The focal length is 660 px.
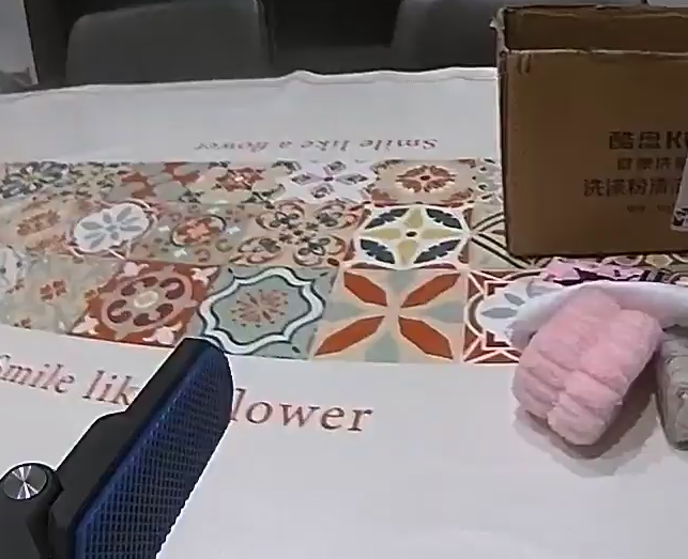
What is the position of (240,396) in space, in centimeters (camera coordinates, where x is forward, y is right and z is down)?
(38.1, -6.2, 6.9)

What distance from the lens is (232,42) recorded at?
3.158 ft

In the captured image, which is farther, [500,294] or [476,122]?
[476,122]

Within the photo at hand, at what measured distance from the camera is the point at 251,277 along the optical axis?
485 mm

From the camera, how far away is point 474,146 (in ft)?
2.077

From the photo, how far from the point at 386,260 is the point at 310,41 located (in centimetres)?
341.9

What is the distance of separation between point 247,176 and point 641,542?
490 millimetres

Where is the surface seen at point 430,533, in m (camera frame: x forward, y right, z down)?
(0.285, 0.034, 0.118)

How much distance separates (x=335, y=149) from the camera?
2.214ft

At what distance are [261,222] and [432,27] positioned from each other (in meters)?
0.495

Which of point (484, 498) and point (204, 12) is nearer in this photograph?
point (484, 498)

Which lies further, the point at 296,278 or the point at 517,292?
the point at 296,278

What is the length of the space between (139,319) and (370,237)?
0.187 m

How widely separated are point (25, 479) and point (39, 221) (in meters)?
0.589

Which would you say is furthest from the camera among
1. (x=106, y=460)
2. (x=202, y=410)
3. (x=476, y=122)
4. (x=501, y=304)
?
(x=476, y=122)

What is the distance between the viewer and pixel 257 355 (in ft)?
1.346

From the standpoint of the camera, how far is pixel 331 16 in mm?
3515

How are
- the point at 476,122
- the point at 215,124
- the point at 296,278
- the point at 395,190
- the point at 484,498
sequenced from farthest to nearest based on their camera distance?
the point at 215,124 > the point at 476,122 > the point at 395,190 > the point at 296,278 > the point at 484,498

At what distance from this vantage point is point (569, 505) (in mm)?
282

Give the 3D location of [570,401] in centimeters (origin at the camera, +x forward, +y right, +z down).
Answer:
(29.1, 10.2, 5.9)

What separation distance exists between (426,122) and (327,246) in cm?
26.5

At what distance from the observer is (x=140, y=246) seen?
21.45 inches

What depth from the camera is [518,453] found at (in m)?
0.315
